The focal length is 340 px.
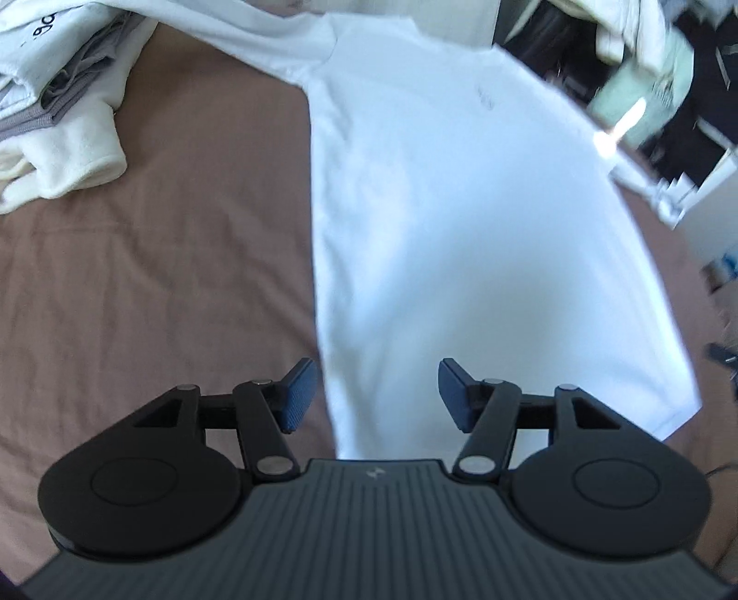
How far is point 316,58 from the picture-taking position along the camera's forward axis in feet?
1.147

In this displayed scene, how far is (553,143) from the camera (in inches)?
18.18

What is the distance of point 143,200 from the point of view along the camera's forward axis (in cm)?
21.7

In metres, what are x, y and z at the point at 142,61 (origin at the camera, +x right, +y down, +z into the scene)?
(-0.292, -0.303, 0.277)

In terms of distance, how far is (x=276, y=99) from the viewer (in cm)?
30.4

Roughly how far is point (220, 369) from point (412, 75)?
1.419ft

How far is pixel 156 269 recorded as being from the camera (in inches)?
8.10

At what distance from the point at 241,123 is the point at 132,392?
25.0 cm

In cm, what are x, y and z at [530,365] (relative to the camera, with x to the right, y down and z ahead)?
(13.3, 5.5, 26.6)

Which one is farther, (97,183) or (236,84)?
(236,84)

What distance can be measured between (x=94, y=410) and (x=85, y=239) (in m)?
0.133

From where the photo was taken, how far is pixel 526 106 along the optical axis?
48.6 cm

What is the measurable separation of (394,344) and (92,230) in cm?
25.3

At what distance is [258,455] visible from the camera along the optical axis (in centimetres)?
6.6

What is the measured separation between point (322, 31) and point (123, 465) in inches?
21.27

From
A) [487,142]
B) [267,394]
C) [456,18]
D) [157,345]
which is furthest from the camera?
[456,18]

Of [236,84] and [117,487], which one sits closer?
[117,487]

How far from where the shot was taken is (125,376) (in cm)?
17.3

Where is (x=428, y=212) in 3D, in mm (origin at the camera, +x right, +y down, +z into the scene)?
(49, -79, 295)

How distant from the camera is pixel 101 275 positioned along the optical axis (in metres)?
0.190

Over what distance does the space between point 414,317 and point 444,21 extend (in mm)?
788

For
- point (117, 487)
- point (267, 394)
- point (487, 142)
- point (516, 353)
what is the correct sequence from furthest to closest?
point (487, 142) > point (516, 353) > point (267, 394) > point (117, 487)
